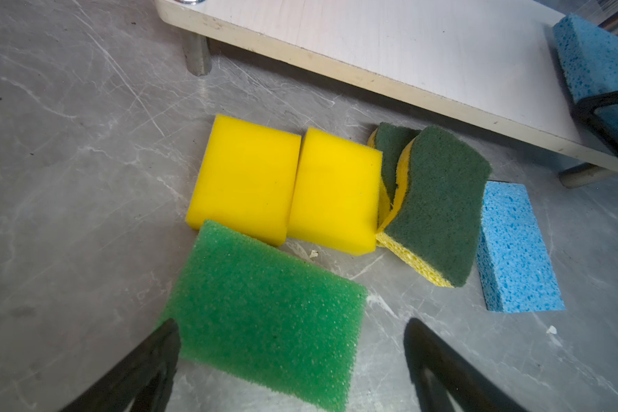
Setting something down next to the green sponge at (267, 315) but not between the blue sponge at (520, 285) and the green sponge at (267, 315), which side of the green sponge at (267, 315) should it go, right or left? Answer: left
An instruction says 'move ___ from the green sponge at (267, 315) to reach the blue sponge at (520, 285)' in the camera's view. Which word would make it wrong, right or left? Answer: left
